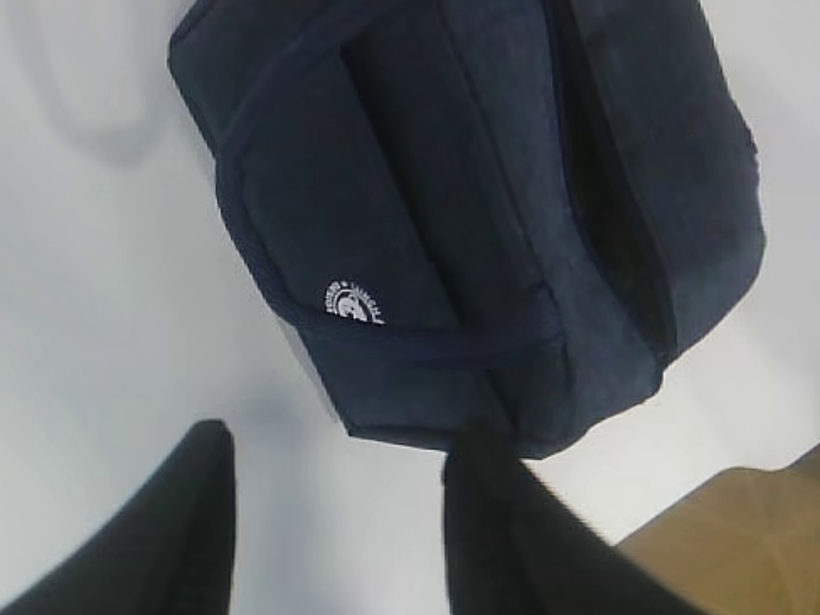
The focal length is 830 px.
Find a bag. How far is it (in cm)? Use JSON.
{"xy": [462, 171], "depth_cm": 27.7}
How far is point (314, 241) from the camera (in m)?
0.352
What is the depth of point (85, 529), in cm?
38.4
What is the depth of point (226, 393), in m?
0.414
